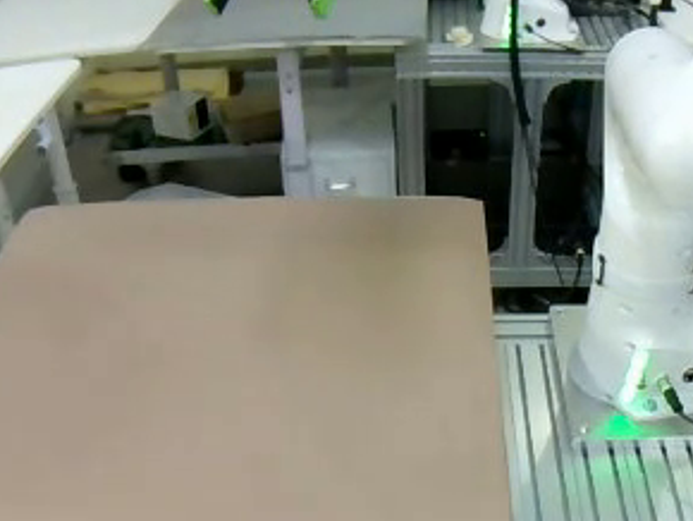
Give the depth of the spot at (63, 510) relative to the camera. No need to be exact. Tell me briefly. About 28 inches from the camera.
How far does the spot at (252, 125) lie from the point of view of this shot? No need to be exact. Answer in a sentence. The camera is 88 inches from the spot at (252, 125).
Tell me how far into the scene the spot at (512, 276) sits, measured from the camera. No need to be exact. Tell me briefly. Close to 89 inches.
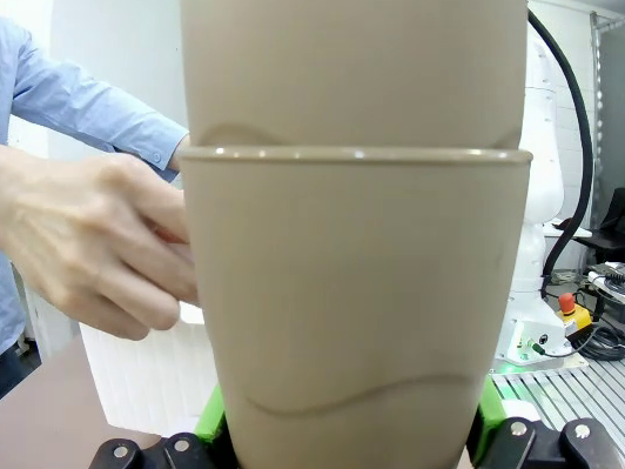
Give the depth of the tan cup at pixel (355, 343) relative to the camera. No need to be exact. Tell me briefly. About 3 inches from the camera.
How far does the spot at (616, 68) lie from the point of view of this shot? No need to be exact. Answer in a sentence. The camera is 127 inches from the spot at (616, 68).
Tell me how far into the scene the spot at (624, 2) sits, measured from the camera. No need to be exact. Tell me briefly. Close to 114 inches.
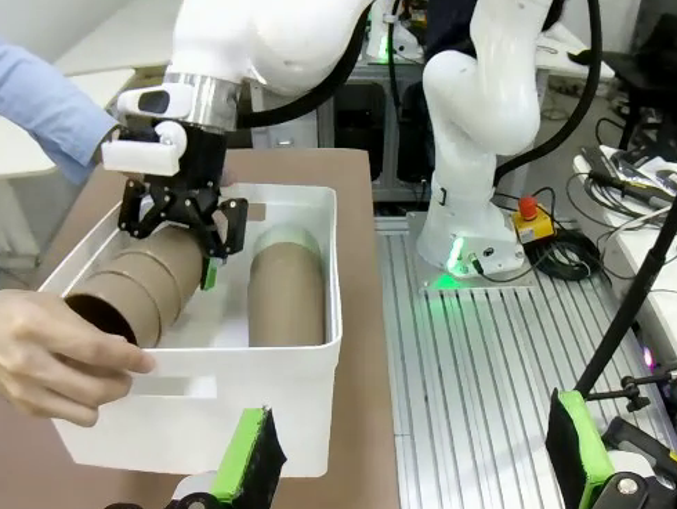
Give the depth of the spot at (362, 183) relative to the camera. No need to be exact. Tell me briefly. About 38 inches from the camera.
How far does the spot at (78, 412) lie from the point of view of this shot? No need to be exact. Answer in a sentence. The camera is 11 inches from the spot at (78, 412).
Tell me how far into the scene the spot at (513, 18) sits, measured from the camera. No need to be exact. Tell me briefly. Close to 24 inches.
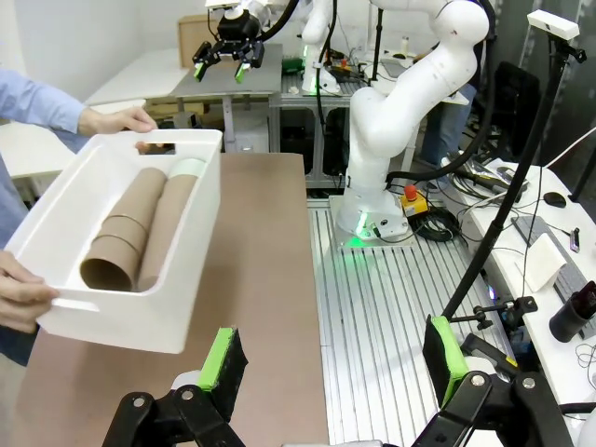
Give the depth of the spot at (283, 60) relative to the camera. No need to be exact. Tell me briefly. About 84 inches from the camera.
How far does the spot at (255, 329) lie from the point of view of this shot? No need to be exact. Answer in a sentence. The camera is 24 inches from the spot at (255, 329).
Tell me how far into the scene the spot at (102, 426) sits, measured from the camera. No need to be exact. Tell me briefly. Close to 17 inches.
